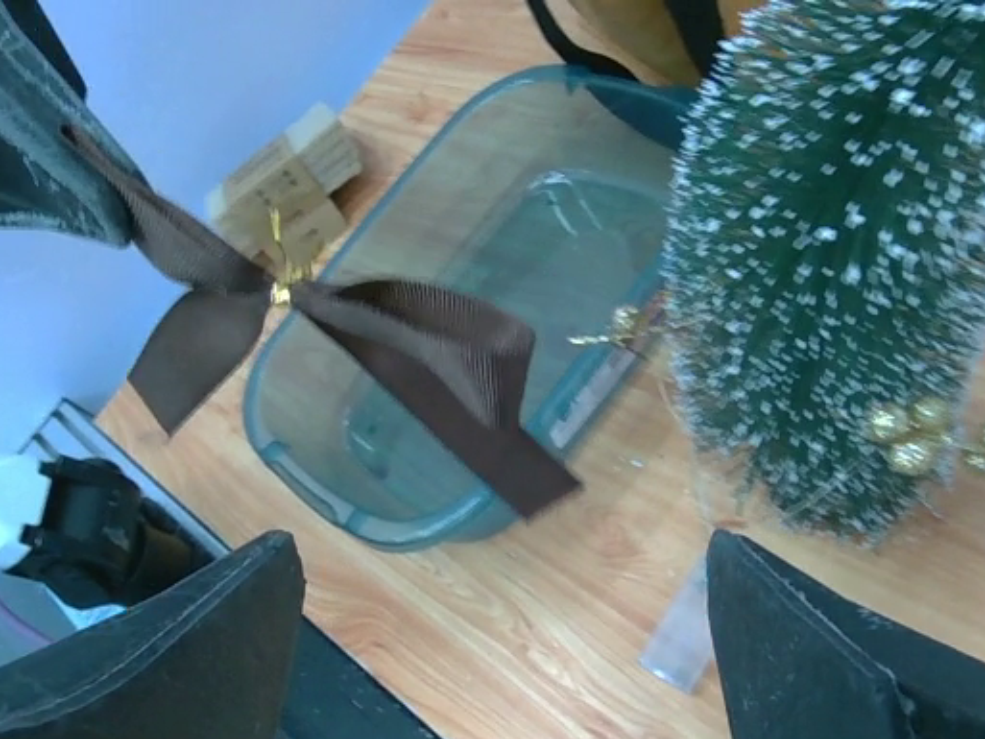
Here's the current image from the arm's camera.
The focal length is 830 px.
With respect to the fingers, the tree is located on the right.
The distance from the fingertips to the gold bead sprig at (909, 430) is 18.8 cm.
The forward distance from the fingertips along the approach axis to the tree is 7.2 cm.
The gap from the gripper tips to the brown ribbon bow is around 4.1 cm.
